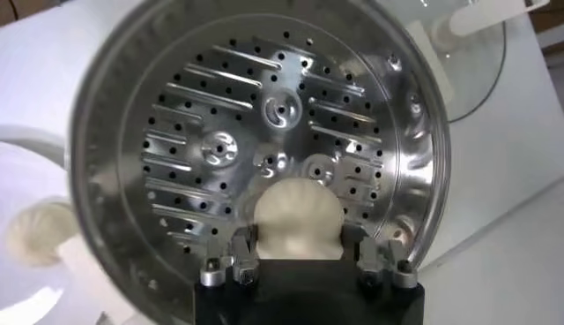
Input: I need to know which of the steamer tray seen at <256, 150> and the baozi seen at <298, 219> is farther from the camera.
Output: steamer tray
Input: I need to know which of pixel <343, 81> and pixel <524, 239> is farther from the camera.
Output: pixel <524, 239>
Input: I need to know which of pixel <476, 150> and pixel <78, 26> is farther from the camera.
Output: pixel <476, 150>
